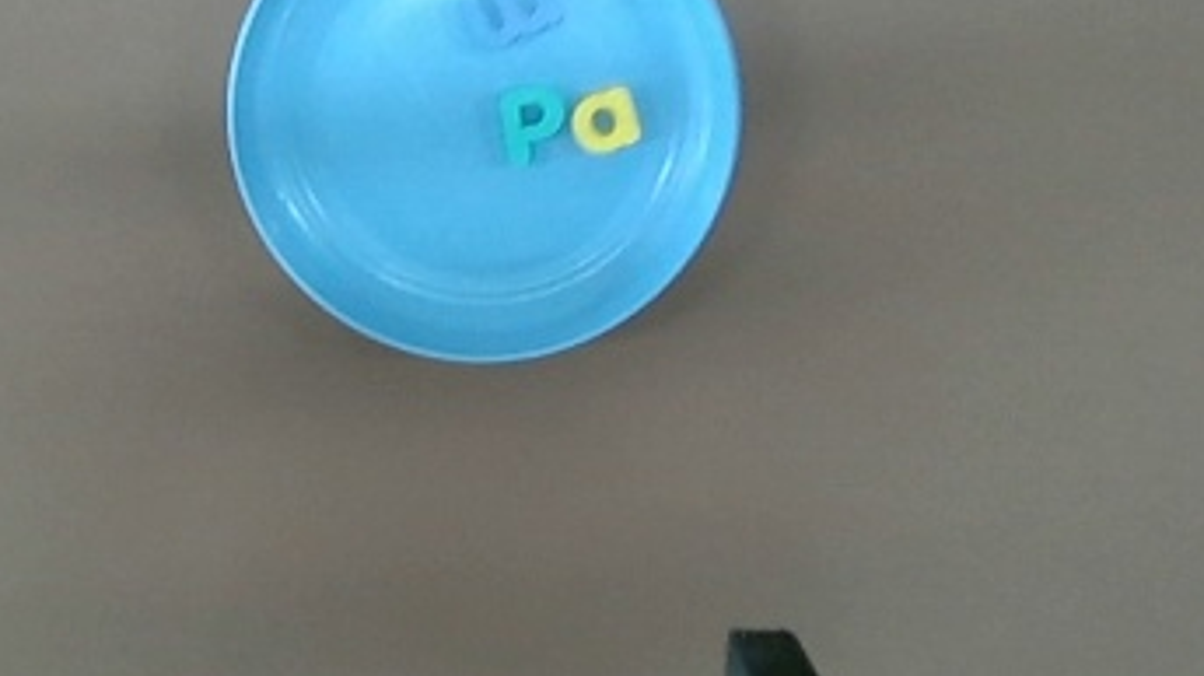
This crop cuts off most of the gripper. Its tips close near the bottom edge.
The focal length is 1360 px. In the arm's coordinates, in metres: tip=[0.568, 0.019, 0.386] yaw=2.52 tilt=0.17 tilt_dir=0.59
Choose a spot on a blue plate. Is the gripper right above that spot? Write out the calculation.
Blue plate: pixel (488, 82)
Spot straight below the gripper: (450, 62)
Gap right in the picture ≈ 0.015 m
Gap up in the picture ≈ -0.008 m
Picture right, in the arm's axes = (cos(yaw), sin(yaw)) = (cos(2.52), sin(2.52)) = (-0.813, 0.582)
Picture up, in the arm's axes = (-sin(yaw), cos(yaw)) = (-0.582, -0.813)
Move = gap right * picture right + gap up * picture up = 0.015 * (-0.813, 0.582) + (-0.008) * (-0.582, -0.813) = (-0.008, 0.015) m
New position = tip + move = (0.568, 0.019) + (-0.008, 0.015) = (0.560, 0.034) m
Length of the move = sqrt((-0.008)^2 + 0.015^2) = 0.017 m
Lined up (within 0.02 m)? 0.017 < 0.02, so yes
